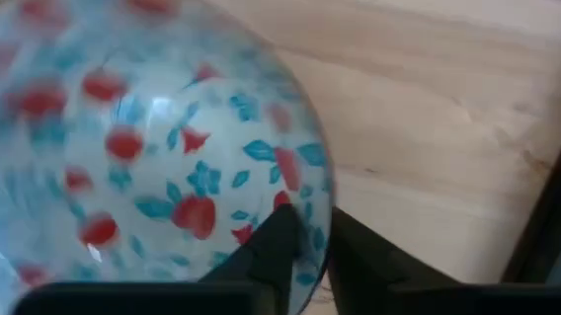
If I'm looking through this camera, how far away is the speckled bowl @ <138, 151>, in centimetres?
12.9 centimetres.
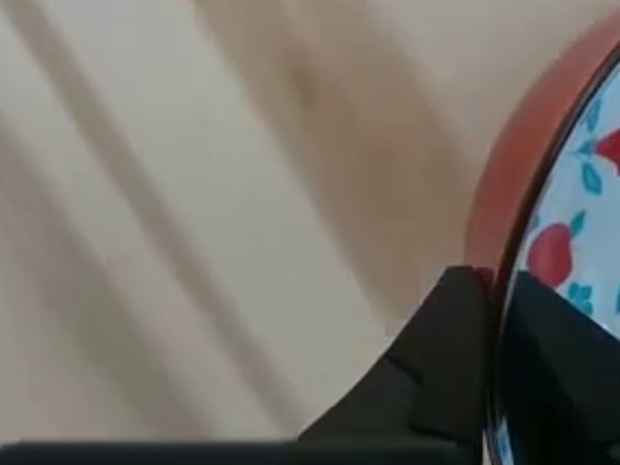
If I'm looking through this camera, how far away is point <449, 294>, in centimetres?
9.4 centimetres.
